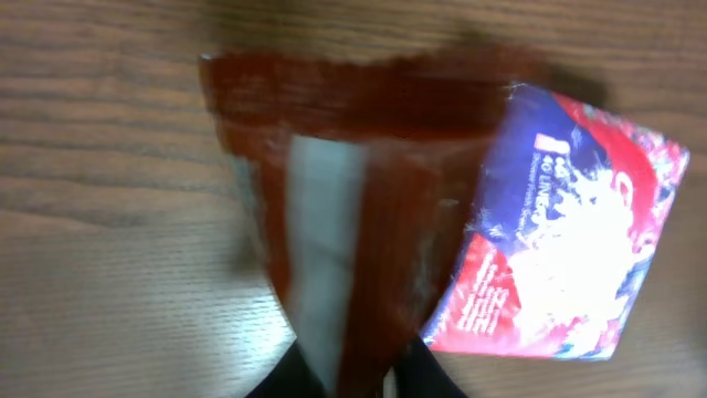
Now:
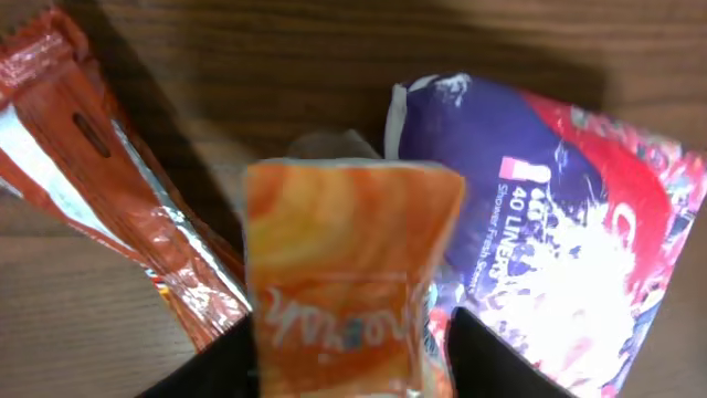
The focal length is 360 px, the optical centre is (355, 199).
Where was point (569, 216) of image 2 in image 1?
[584, 174]
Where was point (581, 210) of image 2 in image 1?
[592, 171]
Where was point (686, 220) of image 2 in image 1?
[668, 191]
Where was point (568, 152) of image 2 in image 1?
[581, 132]
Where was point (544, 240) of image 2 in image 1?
[569, 191]
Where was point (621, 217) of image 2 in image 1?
[621, 182]
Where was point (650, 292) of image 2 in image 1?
[643, 246]
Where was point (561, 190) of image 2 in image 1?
[577, 159]
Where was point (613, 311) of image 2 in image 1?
[616, 254]
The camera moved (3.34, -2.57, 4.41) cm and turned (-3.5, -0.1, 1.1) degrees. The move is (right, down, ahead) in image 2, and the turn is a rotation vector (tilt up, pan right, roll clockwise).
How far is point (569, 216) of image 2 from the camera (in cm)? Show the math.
Same point in image 1: (584, 174)
Lens distortion: small
Corrected for the turn = (584, 174) rotated by (3.5, 0.1, -1.1) degrees = (586, 147)
Disparity in y = 147 - 216 = -69 px
Pixels from centre = 147 - 199 = -52 px
Depth = (focal length × move down - pixels from centre × move ahead) / disparity = (360 × (-2.57) - (-52) × 4.41) / (-69) = (-925.2 - (-229.32)) / (-69) = -695.88 / (-69) = 10.1 cm
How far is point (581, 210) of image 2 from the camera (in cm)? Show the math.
Same point in image 1: (592, 171)
Lens distortion: small
Corrected for the turn = (592, 171) rotated by (3.5, 0.1, -1.1) degrees = (594, 144)
Disparity in y = 144 - 210 = -66 px
Pixels from centre = 144 - 199 = -55 px
Depth = (focal length × move down - pixels from centre × move ahead) / disparity = (360 × (-2.57) - (-55) × 4.41) / (-66) = (-925.2 - (-242.55)) / (-66) = -682.65 / (-66) = 10.3 cm
